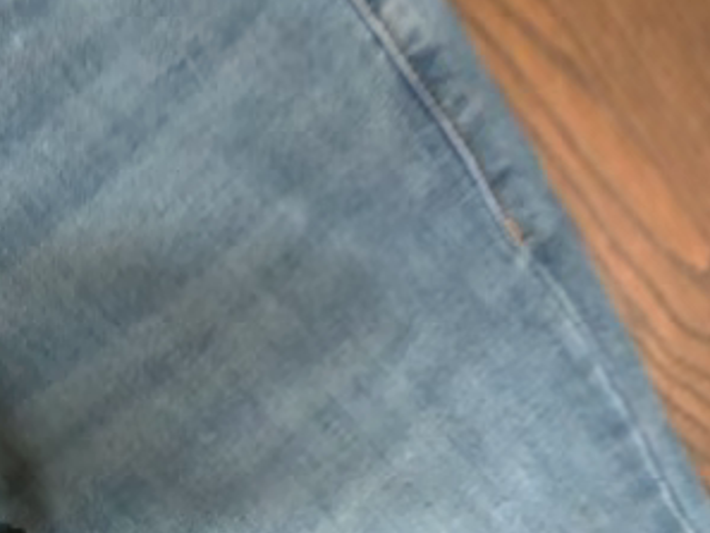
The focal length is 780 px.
point x=56, y=307/point x=617, y=476 closer to camera	Point x=56, y=307
estimated 3D distance, point x=617, y=476 to point x=663, y=288	66 millimeters
point x=366, y=228 z distance from camera	223 millimeters
estimated depth of point x=634, y=431	252 millimeters
